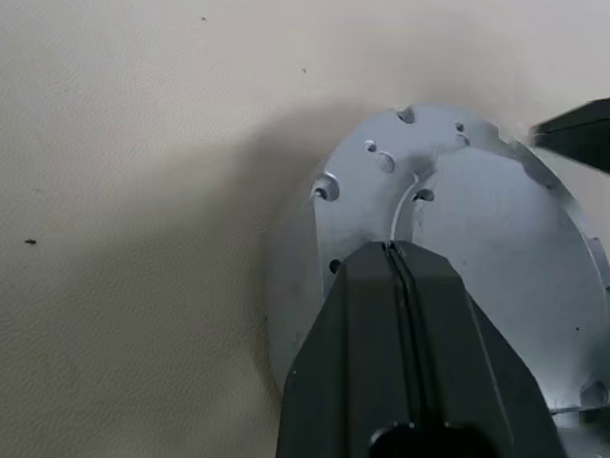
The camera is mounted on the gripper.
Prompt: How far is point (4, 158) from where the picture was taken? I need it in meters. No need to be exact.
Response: 0.11 meters

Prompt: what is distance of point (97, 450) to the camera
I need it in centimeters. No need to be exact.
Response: 10 centimeters

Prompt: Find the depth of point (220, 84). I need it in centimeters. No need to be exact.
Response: 15 centimeters

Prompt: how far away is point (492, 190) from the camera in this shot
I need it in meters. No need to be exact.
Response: 0.12 meters

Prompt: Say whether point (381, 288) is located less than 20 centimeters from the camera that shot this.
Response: yes

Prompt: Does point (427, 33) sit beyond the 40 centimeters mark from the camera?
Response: no

